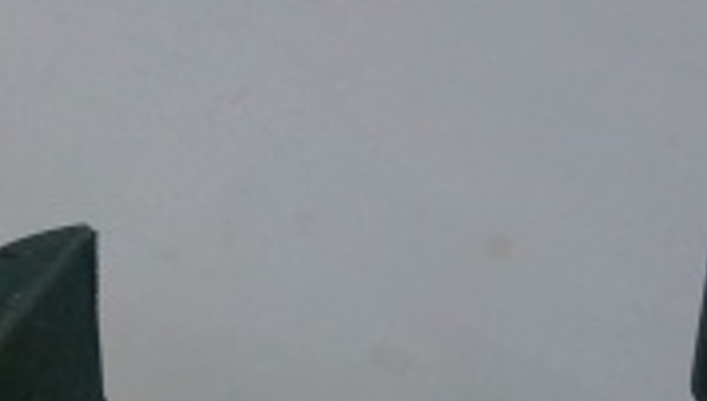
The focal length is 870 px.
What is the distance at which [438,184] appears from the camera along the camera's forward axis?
23.0 centimetres

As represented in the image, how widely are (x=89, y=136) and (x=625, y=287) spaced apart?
14.9 centimetres

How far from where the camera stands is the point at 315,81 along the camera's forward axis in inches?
10.32

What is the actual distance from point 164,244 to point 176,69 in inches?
2.92

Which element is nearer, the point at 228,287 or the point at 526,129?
the point at 228,287

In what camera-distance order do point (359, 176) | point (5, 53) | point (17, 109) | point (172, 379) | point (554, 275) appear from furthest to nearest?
point (5, 53)
point (17, 109)
point (359, 176)
point (554, 275)
point (172, 379)

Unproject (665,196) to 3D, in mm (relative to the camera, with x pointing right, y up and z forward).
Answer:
(81, 1, 227)

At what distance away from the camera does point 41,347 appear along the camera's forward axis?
3.08 inches

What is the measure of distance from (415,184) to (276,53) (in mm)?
72

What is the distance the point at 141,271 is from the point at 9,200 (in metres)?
0.046

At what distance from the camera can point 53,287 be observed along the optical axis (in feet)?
0.266

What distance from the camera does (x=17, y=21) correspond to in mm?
286

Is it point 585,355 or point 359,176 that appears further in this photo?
point 359,176

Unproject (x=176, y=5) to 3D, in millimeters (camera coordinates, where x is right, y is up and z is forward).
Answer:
(-60, 66, 293)

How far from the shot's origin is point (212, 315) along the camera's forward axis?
0.650 ft

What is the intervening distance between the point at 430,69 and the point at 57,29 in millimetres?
123

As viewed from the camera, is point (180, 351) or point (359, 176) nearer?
point (180, 351)

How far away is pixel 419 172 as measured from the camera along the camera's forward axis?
233mm

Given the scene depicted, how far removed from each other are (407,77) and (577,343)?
0.104 m

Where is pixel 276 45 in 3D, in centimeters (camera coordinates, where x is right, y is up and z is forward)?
(-2.5, 4.9, 27.6)

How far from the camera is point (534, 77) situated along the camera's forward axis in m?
0.264

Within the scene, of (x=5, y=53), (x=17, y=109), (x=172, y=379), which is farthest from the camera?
(x=5, y=53)

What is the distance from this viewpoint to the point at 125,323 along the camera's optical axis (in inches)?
7.72
